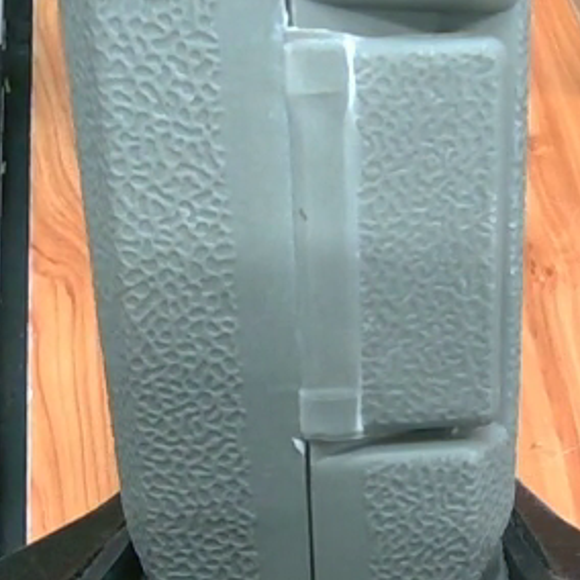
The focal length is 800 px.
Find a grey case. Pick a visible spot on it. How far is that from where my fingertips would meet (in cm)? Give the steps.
Where the fingertips would meet: at (335, 471), depth ≈ 14.9 cm
Grey case: at (297, 54), depth ≈ 7.4 cm
Forward = object depth - fingertip depth = 7.4 - 14.9 = -7.5 cm
Right of the fingertips ≈ 0.0 cm
Down from the fingertips ≈ -4.9 cm
Distance = √(forward² + right² + down²) = √((-7.5)² + 0.0² + (-4.9)²) = 9.0 cm
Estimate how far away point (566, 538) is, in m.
0.100
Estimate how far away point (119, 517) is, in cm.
10.7
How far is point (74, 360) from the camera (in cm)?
34.8
